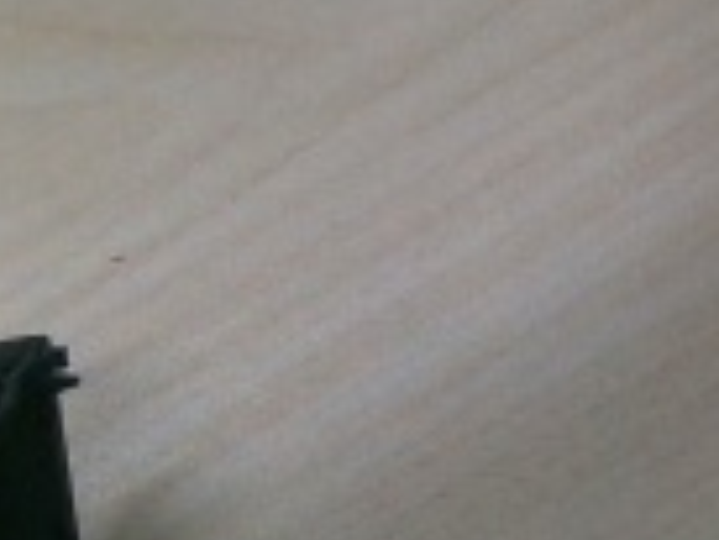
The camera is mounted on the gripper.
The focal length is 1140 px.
[INFO] depth at the spot at pixel (28, 117) (mm): 128
[INFO] viewer distance to the spot at pixel (600, 44) (mm): 124
[INFO] the spot at pixel (202, 13)/the spot at pixel (34, 353) closer to camera: spot at pixel (34, 353)
